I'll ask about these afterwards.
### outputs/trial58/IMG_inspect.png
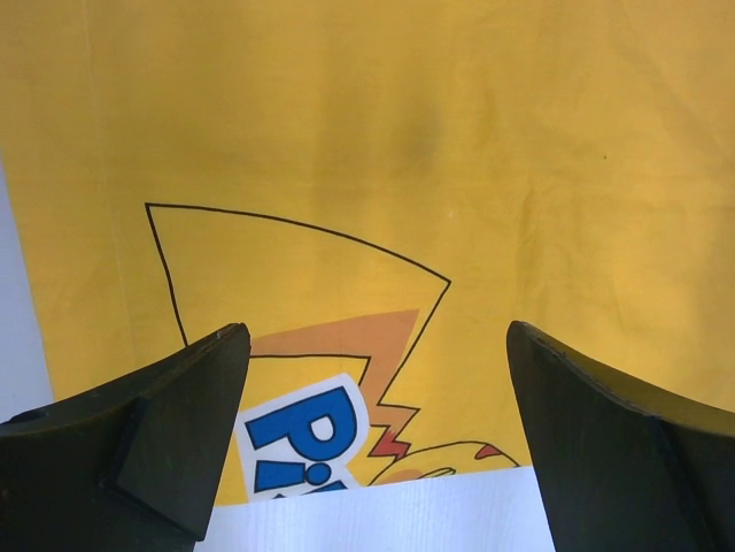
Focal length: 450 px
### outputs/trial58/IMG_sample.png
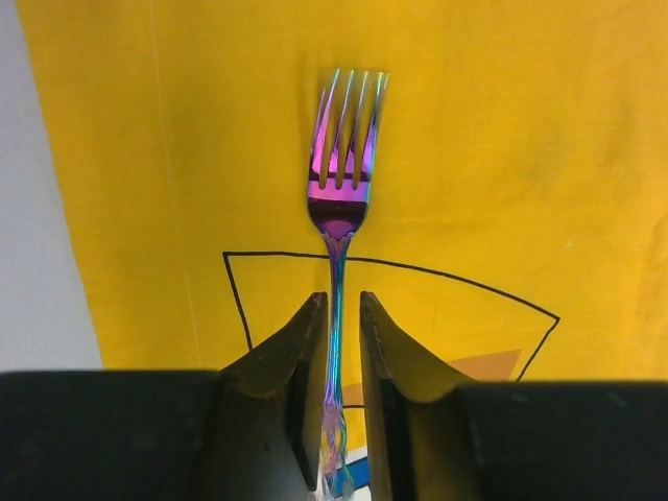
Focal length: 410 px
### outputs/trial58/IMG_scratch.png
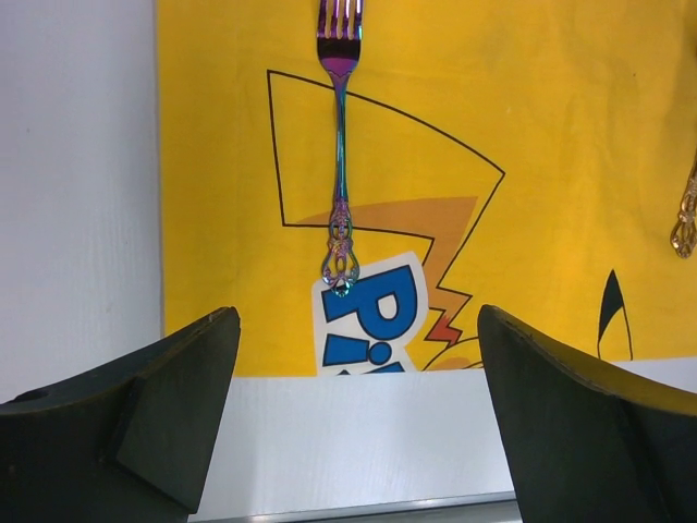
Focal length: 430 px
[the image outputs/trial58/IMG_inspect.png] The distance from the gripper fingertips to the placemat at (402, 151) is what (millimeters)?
127 mm
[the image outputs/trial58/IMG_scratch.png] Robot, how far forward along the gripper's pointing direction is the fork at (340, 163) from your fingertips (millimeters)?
138 mm
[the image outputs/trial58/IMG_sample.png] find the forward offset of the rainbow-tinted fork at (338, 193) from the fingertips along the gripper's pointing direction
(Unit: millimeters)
45 mm
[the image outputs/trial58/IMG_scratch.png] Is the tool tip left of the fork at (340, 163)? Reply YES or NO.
NO
